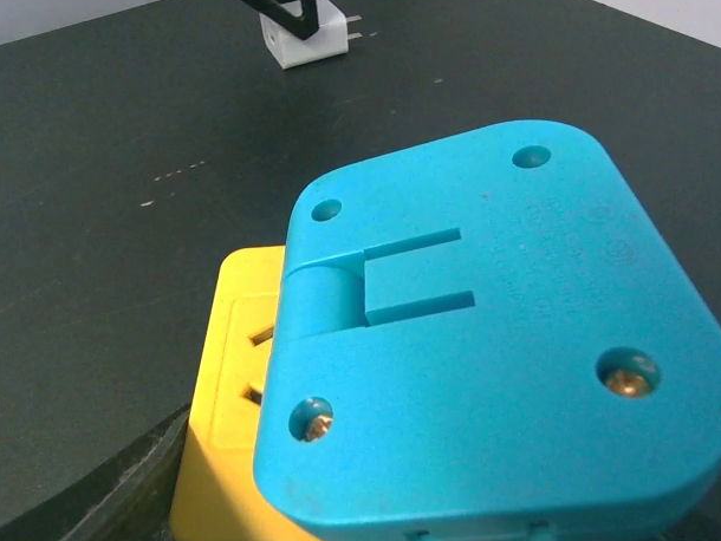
What is the direct line distance between the point at (227, 369) and the point at (482, 209)?
(1) 0.099 m
(2) 0.205 m
(3) 0.048 m
(4) 0.421 m
3
Does the point at (179, 130) fall at a range of less than 0.2 m from the camera?
(1) No
(2) Yes
1
Let me know the depth of the point at (409, 207).
(1) 0.336 m
(2) 0.122 m
(3) 0.073 m
(4) 0.202 m
3
Give the depth of the point at (303, 311) relative to the camera.
(1) 0.015 m
(2) 0.139 m
(3) 0.032 m
(4) 0.066 m
4
Tell me how far into the scene the point at (482, 209) sits, measured from the camera.
(1) 0.068 m
(2) 0.098 m
(3) 0.048 m
1
how far is it the point at (303, 311) to the point at (179, 130)
(1) 0.950 m
(2) 0.503 m
(3) 0.266 m
3
Is the point at (675, 373) at a shallower depth than the point at (384, 188)?
(1) Yes
(2) No
1
How far apart, point to point, are the point at (384, 188) and the point at (675, 373)?
(1) 0.012 m
(2) 0.024 m
(3) 0.006 m
(4) 0.049 m
4
